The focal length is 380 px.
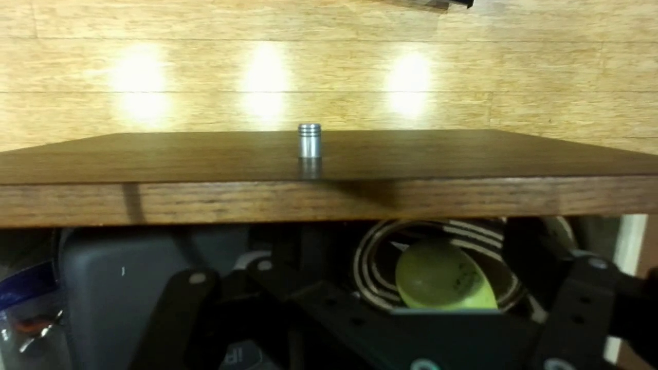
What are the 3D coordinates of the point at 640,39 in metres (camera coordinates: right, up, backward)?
(0.892, 0.427, -1.091)

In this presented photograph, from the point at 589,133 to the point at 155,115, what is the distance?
1286 millimetres

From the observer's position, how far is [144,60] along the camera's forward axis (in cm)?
102.1

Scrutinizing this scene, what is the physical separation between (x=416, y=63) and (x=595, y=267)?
1.034 meters

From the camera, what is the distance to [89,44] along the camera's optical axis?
1.006m

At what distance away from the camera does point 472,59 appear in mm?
1073

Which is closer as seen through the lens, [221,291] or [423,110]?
[221,291]

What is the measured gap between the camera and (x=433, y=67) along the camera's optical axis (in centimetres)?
107.0

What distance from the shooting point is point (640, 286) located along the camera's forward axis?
11.4cm

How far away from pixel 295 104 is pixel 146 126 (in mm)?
422

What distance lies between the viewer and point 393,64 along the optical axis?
1061 millimetres

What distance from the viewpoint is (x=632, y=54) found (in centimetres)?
110.2

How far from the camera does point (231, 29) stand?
39.94 inches

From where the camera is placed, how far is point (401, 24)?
1.038 meters

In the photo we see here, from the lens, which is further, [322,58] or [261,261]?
[322,58]

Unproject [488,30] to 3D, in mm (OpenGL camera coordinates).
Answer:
(440, 440, -1057)

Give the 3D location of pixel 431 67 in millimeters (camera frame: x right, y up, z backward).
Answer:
(282, 342, -1070)

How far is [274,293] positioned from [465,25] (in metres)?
1.131

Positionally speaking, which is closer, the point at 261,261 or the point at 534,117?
the point at 261,261

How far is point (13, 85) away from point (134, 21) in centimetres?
37.7

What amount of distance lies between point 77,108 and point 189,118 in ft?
0.990
